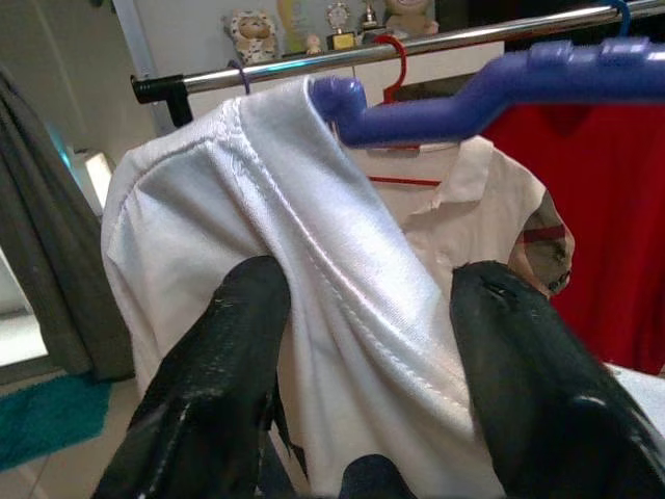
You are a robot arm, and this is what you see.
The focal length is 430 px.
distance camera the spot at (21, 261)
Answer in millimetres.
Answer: Roughly 1038 mm.
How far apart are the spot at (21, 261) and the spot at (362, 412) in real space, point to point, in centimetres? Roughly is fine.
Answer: Roughly 123 cm.
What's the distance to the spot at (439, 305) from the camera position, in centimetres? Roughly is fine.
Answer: Roughly 10 cm.
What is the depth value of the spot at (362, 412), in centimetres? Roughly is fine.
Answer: Roughly 10 cm.
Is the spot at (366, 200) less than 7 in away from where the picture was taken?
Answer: Yep.
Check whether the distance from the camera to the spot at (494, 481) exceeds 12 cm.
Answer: Nope.
